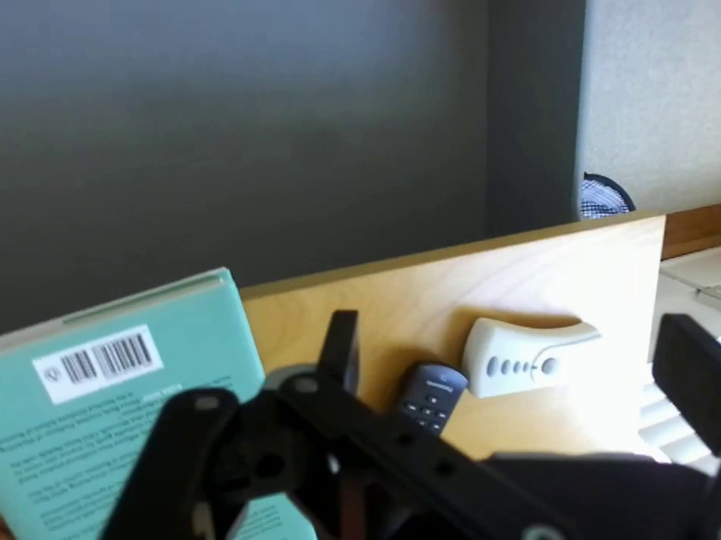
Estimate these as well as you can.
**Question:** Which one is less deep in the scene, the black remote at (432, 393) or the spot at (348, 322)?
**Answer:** The spot at (348, 322) is nearer the lens.

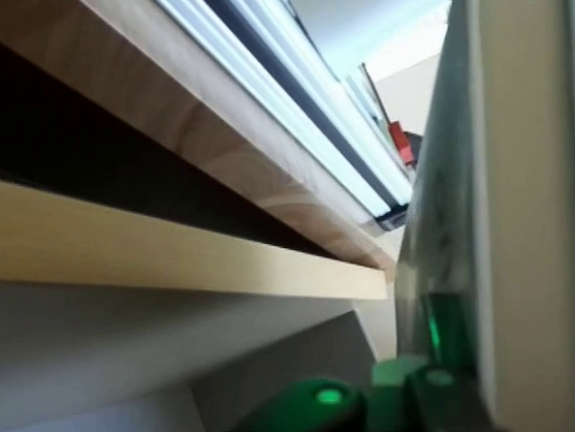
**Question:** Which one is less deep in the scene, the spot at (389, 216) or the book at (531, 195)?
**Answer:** The book at (531, 195) is nearer the lens.

